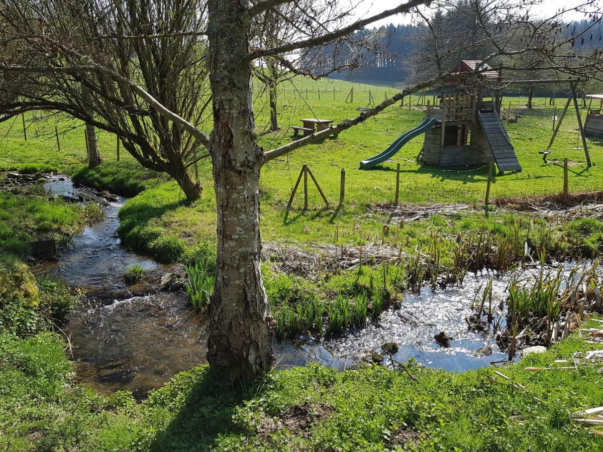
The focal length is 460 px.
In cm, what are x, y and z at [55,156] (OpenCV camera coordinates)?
(-1164, -327, 2169)

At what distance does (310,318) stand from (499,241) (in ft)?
16.8

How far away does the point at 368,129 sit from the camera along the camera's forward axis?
28.8 m

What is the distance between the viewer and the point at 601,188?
594 inches

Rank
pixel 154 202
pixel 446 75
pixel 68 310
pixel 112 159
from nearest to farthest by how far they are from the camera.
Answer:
pixel 446 75 → pixel 68 310 → pixel 154 202 → pixel 112 159

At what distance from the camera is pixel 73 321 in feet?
27.4

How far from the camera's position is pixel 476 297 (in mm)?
9383

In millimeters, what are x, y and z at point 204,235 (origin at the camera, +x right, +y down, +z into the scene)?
(-2477, 238, 11734)

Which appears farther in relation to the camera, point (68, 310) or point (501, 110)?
point (501, 110)

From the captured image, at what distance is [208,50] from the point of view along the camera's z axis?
17.4 feet

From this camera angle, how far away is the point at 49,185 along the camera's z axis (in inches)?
684

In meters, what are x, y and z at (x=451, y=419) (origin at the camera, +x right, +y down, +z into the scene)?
(1.66, 2.14, 5.08)

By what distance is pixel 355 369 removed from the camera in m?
6.71

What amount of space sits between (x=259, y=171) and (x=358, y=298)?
4033mm

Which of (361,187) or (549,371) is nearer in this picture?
(549,371)

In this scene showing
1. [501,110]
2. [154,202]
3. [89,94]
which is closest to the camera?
[89,94]

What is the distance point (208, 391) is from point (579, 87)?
31.0 meters

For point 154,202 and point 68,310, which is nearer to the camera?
point 68,310

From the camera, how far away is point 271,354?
19.5 feet

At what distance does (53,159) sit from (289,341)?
707 inches

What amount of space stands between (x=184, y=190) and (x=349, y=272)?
696 centimetres

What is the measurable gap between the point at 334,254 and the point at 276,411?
5.61 metres

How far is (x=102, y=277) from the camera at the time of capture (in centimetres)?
1022
